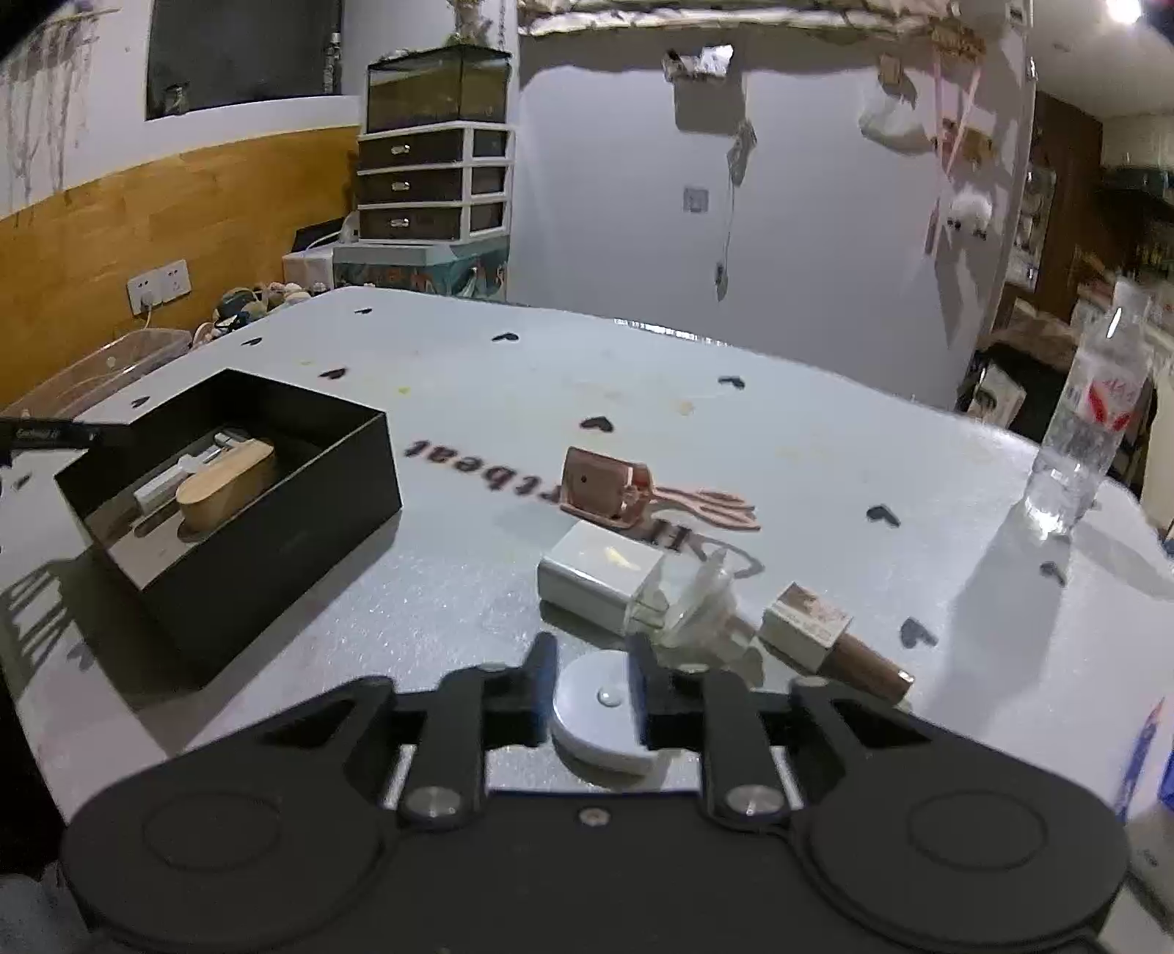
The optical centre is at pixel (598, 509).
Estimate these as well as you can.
Find the brown cylinder in the camera frame (x forward, y right, z up) and report its coordinates in mm. -> (231, 130, -75)
quick one: x, y, z of the round white disc from the camera in mm? axes x forward, y right, z up. -> (202, 2, -88)
